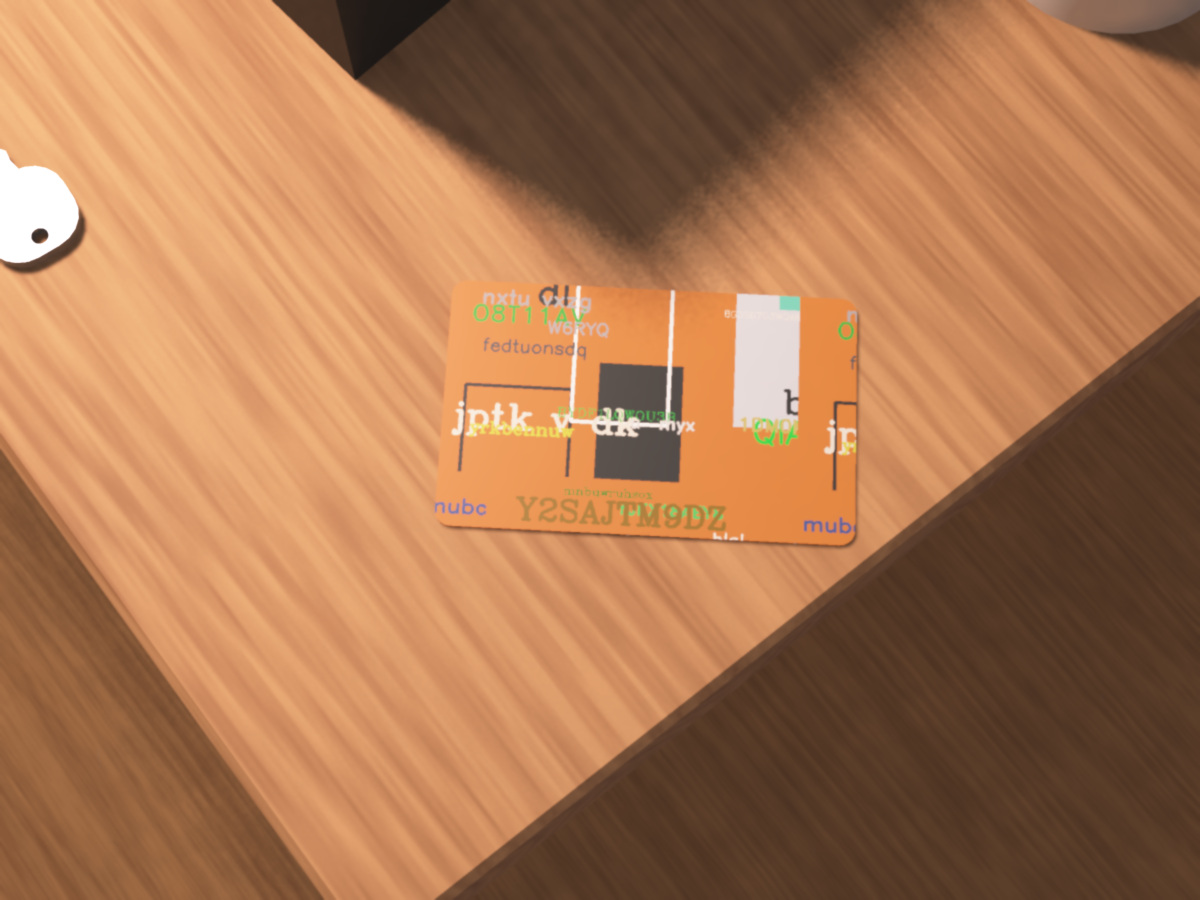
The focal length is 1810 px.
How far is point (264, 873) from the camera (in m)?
1.052
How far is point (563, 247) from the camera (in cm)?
38.8
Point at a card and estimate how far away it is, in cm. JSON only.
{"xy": [649, 413], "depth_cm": 37.6}
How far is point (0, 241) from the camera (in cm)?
38.3
